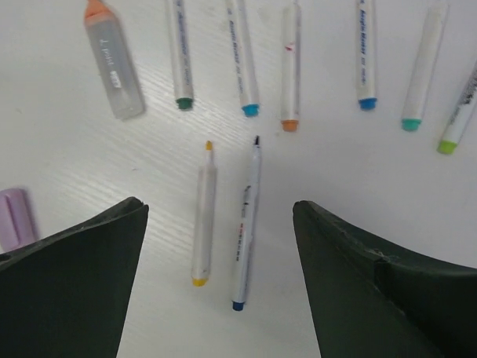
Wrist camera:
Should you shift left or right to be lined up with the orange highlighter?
Looks like left.
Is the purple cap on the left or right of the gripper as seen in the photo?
Should be left.
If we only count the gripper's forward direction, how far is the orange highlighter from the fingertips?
The orange highlighter: 0.126 m.
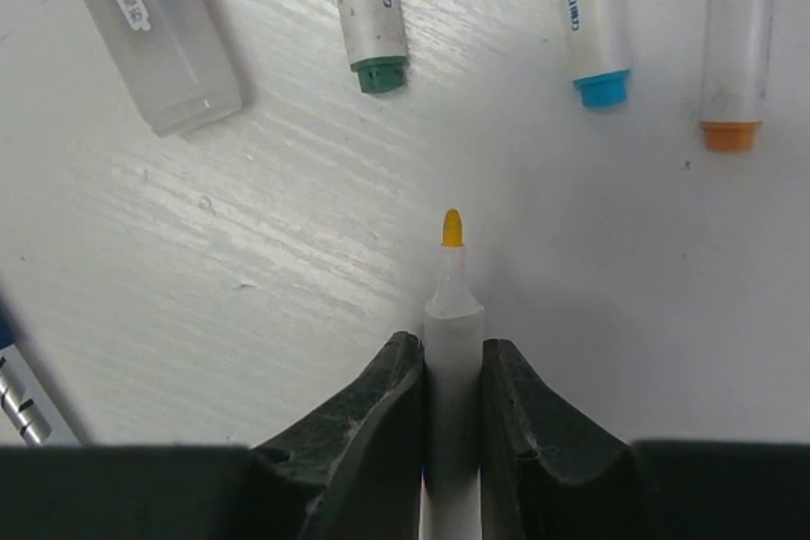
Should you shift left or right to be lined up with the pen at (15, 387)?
Looks like left.
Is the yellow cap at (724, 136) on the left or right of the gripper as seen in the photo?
Should be right.
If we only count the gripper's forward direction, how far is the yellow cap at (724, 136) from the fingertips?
The yellow cap at (724, 136): 0.029 m.
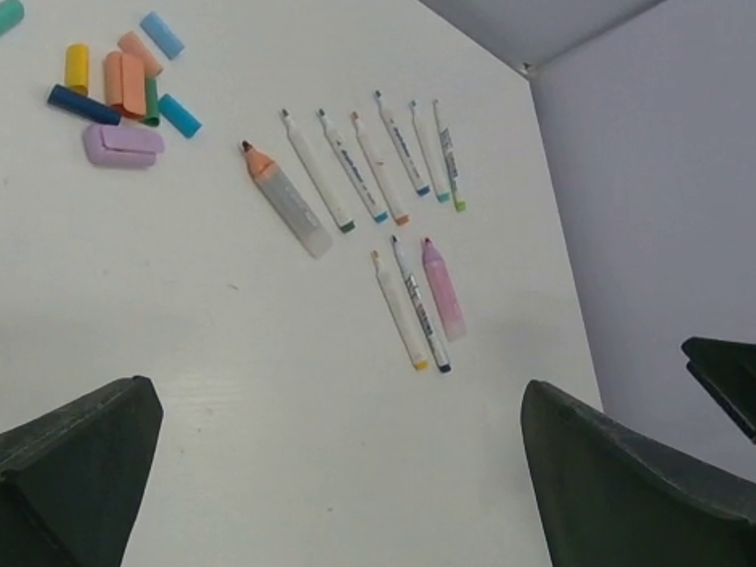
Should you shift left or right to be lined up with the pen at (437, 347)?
Looks like right.
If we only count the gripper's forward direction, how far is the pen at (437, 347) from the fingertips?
The pen at (437, 347): 0.266 m.
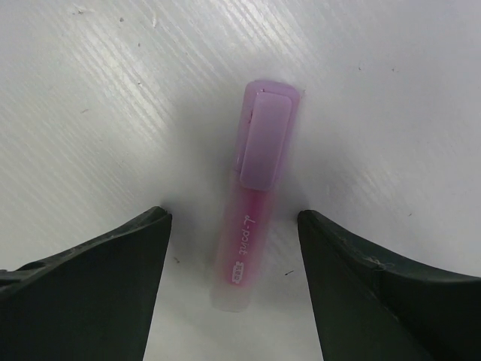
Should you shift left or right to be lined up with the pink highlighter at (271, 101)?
Looks like right.
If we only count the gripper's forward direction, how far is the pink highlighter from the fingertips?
The pink highlighter: 0.017 m.
